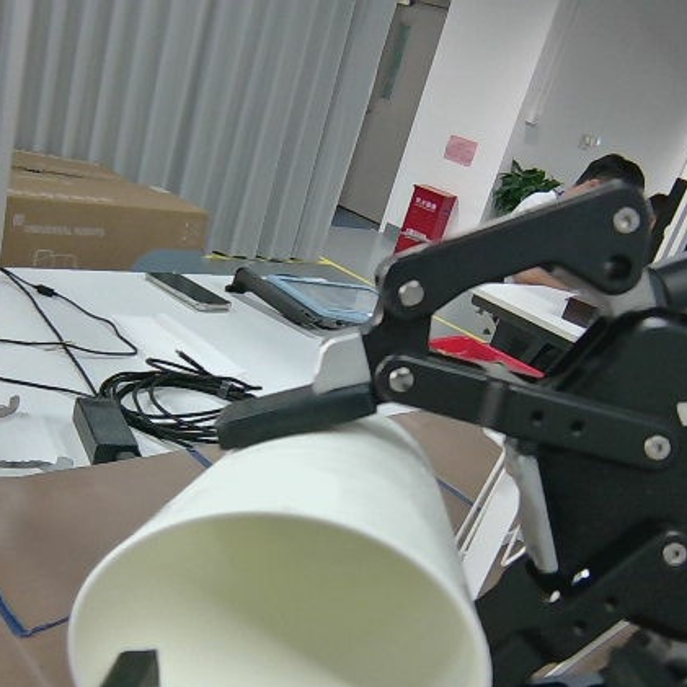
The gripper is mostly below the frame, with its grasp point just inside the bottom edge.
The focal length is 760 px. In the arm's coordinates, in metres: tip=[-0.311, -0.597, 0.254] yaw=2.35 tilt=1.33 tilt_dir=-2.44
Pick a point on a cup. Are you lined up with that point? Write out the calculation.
Cup: pixel (294, 588)
Where the gripper would land if it went straight down: (392, 666)
Error right in the image ≈ -0.024 m
Error up in the image ≈ 0.010 m
Image right, in the arm's axes = (cos(yaw), sin(yaw)) = (cos(2.35), sin(2.35)) = (-0.703, 0.711)
Image up, in the arm's axes = (-sin(yaw), cos(yaw)) = (-0.711, -0.703)
Move = error right * image right + error up * image up = -0.024 * (-0.703, 0.711) + 0.010 * (-0.711, -0.703) = (0.010, -0.024) m
New position = tip + move = (-0.311, -0.597) + (0.010, -0.024) = (-0.301, -0.621) m
Length of the move = sqrt(0.010^2 + (-0.024)^2) = 0.026 m
Lined up (within 0.02 m)? 0.026 >= 0.02, so no
